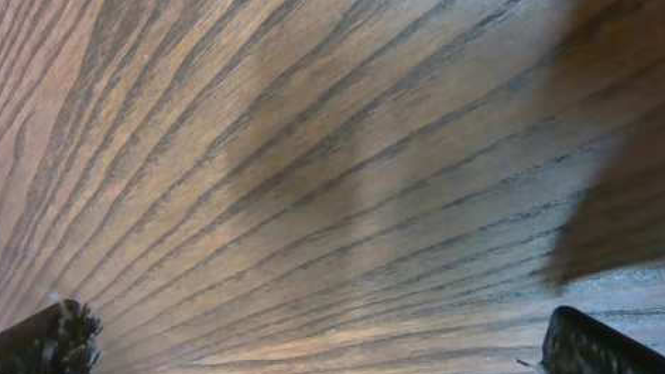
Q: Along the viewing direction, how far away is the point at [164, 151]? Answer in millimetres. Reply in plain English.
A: Depth: 143 mm.
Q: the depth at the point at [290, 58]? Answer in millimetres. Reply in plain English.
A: About 106 mm from the camera.
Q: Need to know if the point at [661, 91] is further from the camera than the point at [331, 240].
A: Nope
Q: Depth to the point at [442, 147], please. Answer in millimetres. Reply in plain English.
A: 101 mm.
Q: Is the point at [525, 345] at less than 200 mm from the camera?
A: Yep
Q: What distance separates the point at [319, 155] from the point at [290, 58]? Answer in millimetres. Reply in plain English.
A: The distance is about 26 mm.
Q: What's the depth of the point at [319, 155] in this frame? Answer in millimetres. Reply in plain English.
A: It's 117 mm away.
